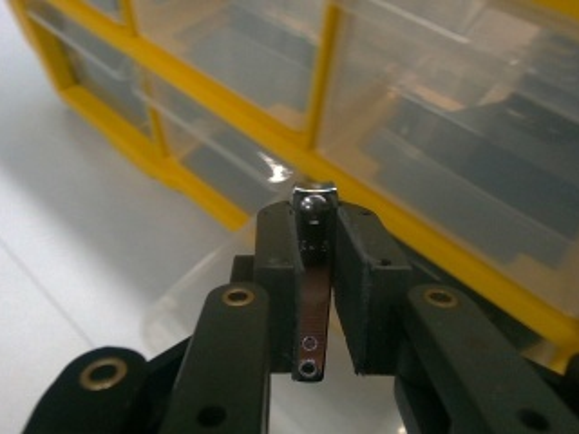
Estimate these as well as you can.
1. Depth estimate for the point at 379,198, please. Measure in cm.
15.8 centimeters
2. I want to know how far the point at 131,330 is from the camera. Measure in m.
0.241 meters
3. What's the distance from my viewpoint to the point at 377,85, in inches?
5.2 inches
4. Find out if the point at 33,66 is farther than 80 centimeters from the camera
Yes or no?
No
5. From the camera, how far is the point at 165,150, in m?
0.278 meters
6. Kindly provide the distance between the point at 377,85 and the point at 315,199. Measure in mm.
65 millimeters
